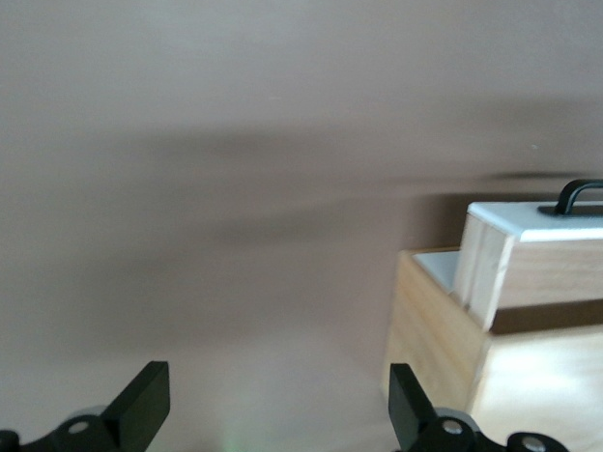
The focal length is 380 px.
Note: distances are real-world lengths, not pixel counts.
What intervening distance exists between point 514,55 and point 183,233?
0.462m

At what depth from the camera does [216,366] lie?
551 millimetres

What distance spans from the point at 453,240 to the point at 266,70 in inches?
13.89

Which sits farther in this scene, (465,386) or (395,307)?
(395,307)

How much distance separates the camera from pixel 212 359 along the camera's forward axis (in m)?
0.545

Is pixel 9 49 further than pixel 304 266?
No

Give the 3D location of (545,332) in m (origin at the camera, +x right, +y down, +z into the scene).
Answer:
(0.241, 0.106, 0.364)

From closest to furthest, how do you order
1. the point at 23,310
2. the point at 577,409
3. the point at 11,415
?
the point at 577,409
the point at 23,310
the point at 11,415

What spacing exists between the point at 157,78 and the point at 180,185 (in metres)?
0.118

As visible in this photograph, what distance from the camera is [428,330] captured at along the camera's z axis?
0.456 metres

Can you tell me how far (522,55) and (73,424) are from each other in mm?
556

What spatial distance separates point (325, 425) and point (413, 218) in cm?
39.7

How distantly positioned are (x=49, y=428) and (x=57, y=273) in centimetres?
25.5

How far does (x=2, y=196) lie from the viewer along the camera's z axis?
40.8 centimetres

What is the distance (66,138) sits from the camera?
398 mm

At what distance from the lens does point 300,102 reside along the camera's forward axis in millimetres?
429

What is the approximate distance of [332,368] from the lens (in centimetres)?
59.6

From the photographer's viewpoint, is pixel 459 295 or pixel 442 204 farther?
pixel 442 204

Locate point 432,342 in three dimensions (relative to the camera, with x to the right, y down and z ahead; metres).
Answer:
(0.157, 0.140, 0.446)

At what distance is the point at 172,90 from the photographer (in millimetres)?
399

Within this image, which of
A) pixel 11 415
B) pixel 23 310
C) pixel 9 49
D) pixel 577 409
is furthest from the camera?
pixel 11 415

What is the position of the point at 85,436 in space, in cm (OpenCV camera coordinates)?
(-5.8, 5.7, 10.0)

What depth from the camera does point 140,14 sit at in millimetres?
368
